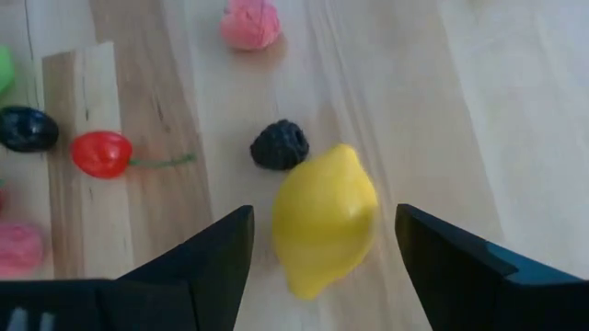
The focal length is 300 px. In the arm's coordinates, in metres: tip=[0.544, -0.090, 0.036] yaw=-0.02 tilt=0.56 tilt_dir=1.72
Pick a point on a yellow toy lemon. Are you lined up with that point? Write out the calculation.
Yellow toy lemon: pixel (324, 218)
Spot straight below the gripper: (328, 216)
Error right in the picture ≈ -0.001 m
Error up in the picture ≈ -0.001 m
Picture right, in the arm's axes = (cos(yaw), sin(yaw)) = (cos(-0.02), sin(-0.02)) = (1.000, -0.020)
Picture up, in the arm's axes = (-sin(yaw), cos(yaw)) = (0.020, 1.000)
Move = error right × picture right + error up × picture up = -0.001 × (1.000, -0.020) + (-0.001) × (0.020, 1.000) = (-0.001, -0.001) m
Target = tip + move = (0.544, -0.090) + (-0.001, -0.001) = (0.543, -0.091) m
Distance to move = √((-0.001)² + (-0.001)²) = 0.001 m
Lined up (within 0.02 m)? 0.001 < 0.02, so yes
